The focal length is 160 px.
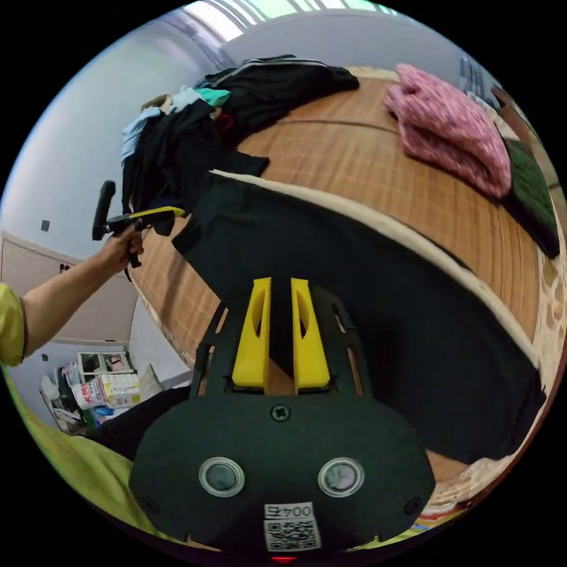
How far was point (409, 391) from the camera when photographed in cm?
17.5

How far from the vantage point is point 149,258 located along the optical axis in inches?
20.25

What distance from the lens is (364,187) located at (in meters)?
0.261

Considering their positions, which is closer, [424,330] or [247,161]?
[424,330]

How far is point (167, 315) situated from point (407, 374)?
0.561m

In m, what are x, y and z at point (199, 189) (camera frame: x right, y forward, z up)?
(-0.256, 0.420, 0.304)

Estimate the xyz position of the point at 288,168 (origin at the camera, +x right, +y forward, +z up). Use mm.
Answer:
(14, 333, 285)

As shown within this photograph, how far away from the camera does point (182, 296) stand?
38.2 centimetres

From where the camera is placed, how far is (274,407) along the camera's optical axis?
0.046m

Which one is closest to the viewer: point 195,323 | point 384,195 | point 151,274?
point 384,195

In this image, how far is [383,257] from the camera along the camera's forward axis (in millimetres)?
221

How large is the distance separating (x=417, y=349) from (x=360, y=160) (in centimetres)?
37.7

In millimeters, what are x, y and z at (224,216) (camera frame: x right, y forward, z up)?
(-138, 353, 169)

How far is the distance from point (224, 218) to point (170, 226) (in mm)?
290

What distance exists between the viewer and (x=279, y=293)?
0.276 metres

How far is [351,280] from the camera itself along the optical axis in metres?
0.237

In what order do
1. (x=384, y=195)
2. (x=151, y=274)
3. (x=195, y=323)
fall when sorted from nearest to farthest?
(x=384, y=195) < (x=195, y=323) < (x=151, y=274)

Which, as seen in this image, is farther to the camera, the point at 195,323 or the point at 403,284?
the point at 195,323

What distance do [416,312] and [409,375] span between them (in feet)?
0.313

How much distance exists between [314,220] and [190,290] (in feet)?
1.073

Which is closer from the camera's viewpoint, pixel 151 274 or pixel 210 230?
pixel 210 230

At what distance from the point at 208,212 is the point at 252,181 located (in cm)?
14.1

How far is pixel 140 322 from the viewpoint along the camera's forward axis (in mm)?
1640
